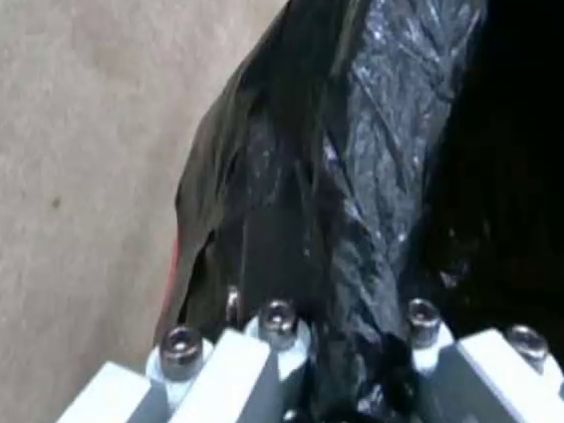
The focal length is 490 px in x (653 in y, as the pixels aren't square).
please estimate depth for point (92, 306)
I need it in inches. 15.0 in
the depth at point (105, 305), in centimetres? 38.6 cm
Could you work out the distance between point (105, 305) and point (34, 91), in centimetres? 14.8 cm
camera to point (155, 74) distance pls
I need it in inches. 17.8 in
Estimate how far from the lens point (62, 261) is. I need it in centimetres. 37.9 cm
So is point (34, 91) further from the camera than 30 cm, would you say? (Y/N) Y
